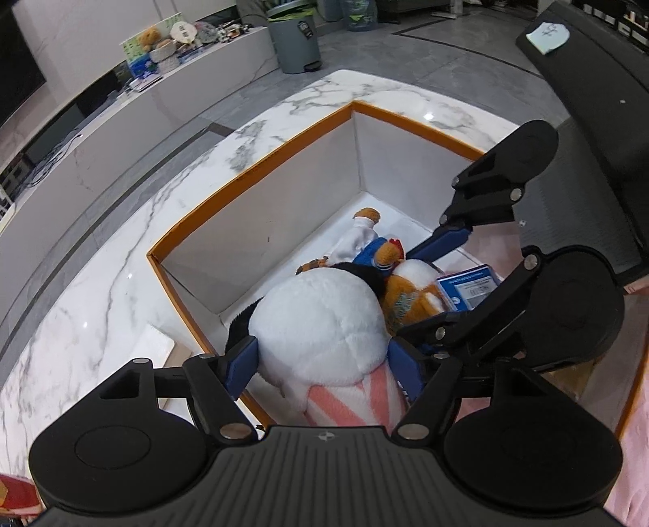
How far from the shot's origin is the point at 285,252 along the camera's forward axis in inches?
10.94

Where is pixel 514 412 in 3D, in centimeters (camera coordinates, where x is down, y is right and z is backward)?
(3.4, 4.8, -6.1)

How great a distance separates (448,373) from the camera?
8.7cm

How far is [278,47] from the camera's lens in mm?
1311

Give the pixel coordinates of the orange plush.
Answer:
[406,292]

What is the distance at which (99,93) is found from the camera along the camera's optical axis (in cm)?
106.3

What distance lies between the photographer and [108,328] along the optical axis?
27.4 cm

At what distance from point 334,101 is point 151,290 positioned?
1.219ft

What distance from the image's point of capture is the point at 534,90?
1.122 metres

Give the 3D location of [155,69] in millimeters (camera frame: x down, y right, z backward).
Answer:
(-1104, -889, -1148)

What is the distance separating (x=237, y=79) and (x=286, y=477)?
179.9 centimetres

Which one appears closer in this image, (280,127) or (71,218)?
(280,127)

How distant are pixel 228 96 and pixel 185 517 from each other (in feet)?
5.909

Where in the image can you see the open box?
(260, 162)

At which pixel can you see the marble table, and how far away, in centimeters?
[102,292], 30.3 centimeters

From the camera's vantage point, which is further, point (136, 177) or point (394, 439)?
point (136, 177)

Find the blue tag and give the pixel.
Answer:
[467,288]

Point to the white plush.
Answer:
(321,324)

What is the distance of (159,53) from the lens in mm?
1065

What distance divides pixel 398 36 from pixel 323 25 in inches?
23.79

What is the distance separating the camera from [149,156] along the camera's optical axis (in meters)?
1.262

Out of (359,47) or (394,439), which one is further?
(359,47)
